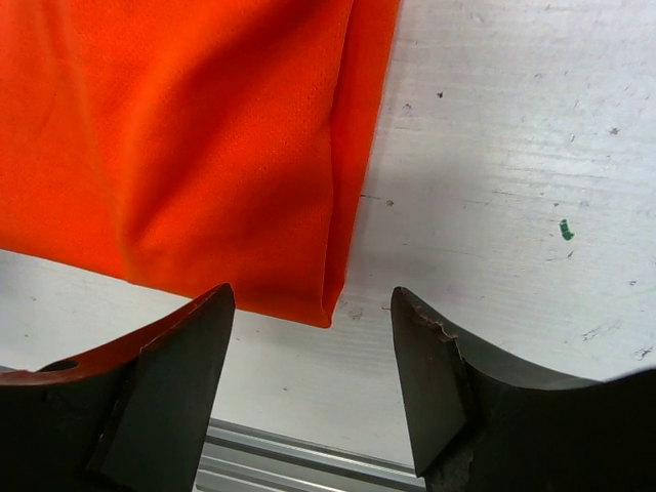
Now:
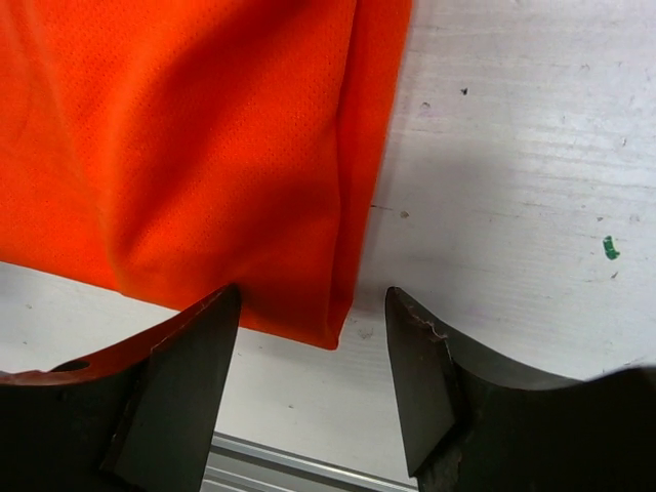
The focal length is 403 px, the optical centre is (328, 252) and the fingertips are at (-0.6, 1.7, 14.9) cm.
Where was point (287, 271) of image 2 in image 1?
[286, 254]
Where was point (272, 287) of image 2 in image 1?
[271, 269]
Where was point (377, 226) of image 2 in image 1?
[366, 213]
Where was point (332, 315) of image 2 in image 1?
[326, 297]
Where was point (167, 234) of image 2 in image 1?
[176, 221]
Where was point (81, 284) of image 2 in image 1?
[89, 273]
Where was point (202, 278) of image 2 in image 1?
[205, 263]
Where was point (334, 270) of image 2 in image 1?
[328, 255]
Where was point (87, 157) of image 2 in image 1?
[108, 150]
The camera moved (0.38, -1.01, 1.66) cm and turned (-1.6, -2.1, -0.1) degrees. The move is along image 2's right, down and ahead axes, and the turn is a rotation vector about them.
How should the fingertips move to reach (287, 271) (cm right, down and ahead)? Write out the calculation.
Match in image 1: (286, 254)
Lens distortion: small
Without the rotation = (286, 254) rotated by (1.6, 2.1, 0.1) degrees = (301, 243)
Parallax in y = 243 - 271 = -28 px
Pixels from centre = 243 - 252 = -9 px
Depth = (focal length * move down - pixels from centre * move ahead) / parallax = (403 * (-1.01) - (-9) * 1.66) / (-28) = (-407.03 - (-14.94)) / (-28) = -392.09 / (-28) = 14.0 cm
Right of the camera = (x - centre x) * depth / focal length = (287 - 328) * 14.0 / 403 = -1.4 cm
Down from the camera = (y - centre y) * depth / focal length = (271 - 252) * 14.0 / 403 = 0.7 cm
From the fingertips = (right, down, depth) - fingertips = (-1.4, 0.7, 14.0) - (-0.6, 1.7, 14.9) = (-0.8, -1.0, -0.9) cm
Would the fingertips close on that exact spot? maybe
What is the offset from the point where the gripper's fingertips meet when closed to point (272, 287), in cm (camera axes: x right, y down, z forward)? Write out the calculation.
Match in image 1: (271, 269)
Lens distortion: small
Without the rotation = (271, 269) rotated by (1.6, 2.1, 0.1) degrees = (286, 258)
Parallax in y = 258 - 287 = -29 px
Pixels from centre = 258 - 252 = 6 px
Depth = (focal length * move down - pixels from centre * move ahead) / parallax = (403 * (-1.01) - 6 * 1.66) / (-29) = (-407.03 - 9.96) / (-29) = -416.99 / (-29) = 14.4 cm
Right of the camera = (x - centre x) * depth / focal length = (272 - 328) * 14.4 / 403 = -2.0 cm
Down from the camera = (y - centre y) * depth / focal length = (287 - 252) * 14.4 / 403 = 1.3 cm
From the fingertips = (right, down, depth) - fingertips = (-2.0, 1.3, 14.4) - (-0.6, 1.7, 14.9) = (-1.4, -0.4, -0.5) cm
Would the fingertips close on that exact spot? yes
